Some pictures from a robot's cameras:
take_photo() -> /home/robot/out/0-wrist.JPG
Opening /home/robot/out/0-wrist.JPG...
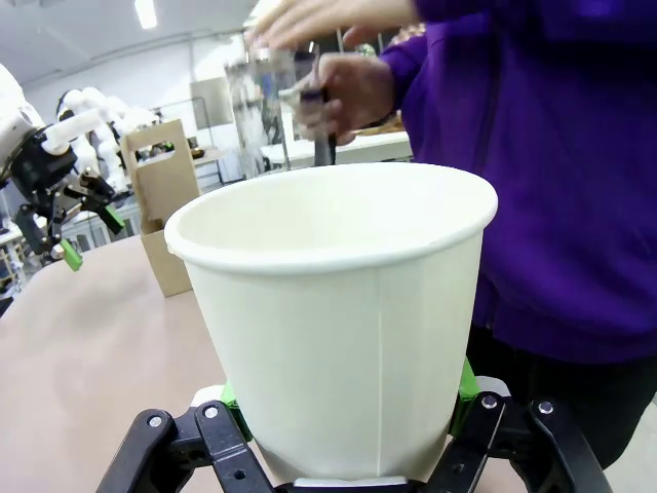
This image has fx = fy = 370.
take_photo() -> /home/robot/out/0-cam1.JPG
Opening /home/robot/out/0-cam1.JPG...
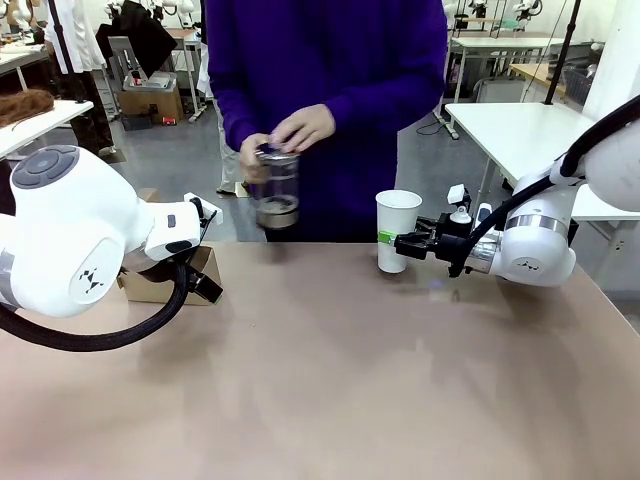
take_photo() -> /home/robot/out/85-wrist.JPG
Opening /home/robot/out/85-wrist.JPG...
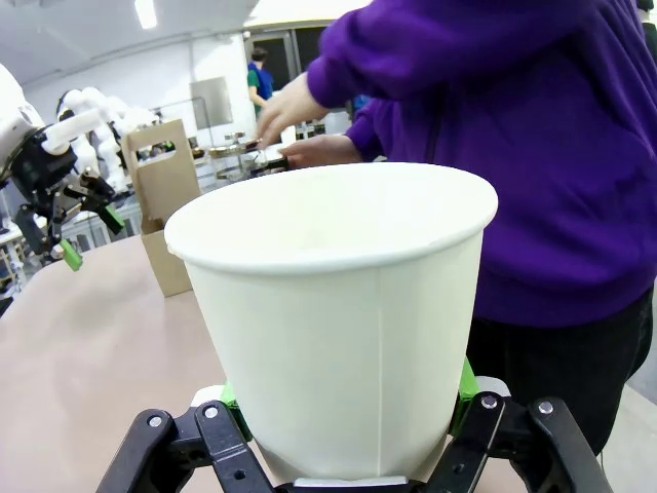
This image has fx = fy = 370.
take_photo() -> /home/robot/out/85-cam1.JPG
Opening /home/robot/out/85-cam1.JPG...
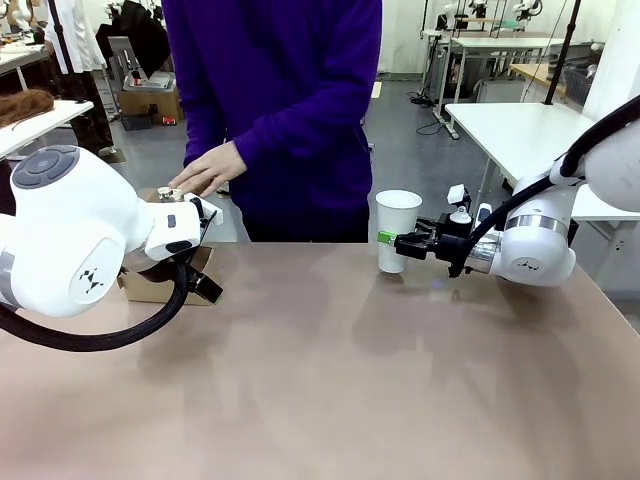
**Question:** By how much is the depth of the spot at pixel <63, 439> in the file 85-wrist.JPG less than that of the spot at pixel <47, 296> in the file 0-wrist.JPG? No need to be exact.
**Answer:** 12 inches

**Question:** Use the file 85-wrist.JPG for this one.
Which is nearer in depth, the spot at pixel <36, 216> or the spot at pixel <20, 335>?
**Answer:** the spot at pixel <36, 216>

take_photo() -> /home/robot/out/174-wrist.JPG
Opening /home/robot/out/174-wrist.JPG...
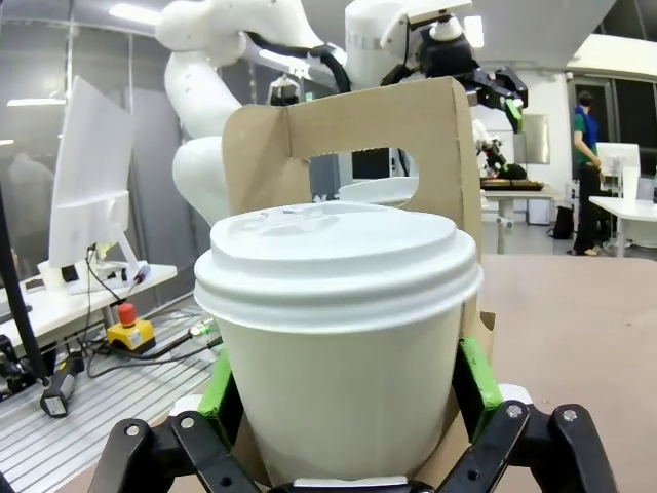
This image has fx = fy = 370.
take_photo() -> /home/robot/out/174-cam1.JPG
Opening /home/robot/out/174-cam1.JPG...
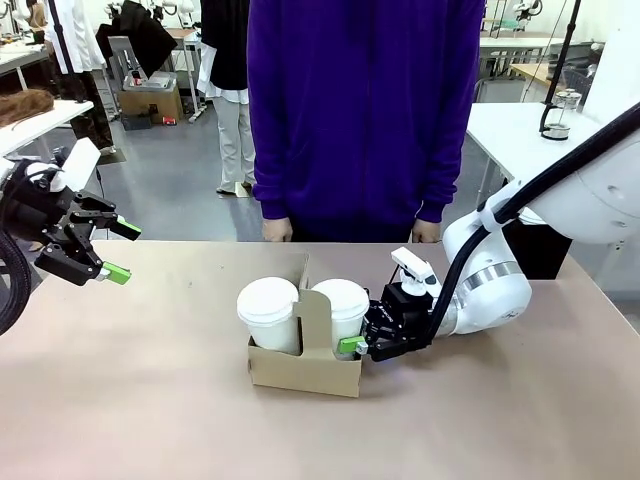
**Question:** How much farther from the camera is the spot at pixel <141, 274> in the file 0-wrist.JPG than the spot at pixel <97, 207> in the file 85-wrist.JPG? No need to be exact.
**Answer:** 5 inches

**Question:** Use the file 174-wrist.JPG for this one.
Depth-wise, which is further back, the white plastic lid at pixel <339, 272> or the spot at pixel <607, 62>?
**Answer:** the spot at pixel <607, 62>

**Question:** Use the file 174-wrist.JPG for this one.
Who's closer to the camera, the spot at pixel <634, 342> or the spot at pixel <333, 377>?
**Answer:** the spot at pixel <333, 377>

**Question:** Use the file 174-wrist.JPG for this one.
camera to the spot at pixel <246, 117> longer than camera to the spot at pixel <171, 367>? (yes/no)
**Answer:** no

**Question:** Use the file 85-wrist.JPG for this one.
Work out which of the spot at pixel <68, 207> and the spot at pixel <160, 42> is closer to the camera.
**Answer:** the spot at pixel <68, 207>

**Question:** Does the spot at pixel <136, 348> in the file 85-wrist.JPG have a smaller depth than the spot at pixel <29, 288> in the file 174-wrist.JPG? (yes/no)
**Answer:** yes

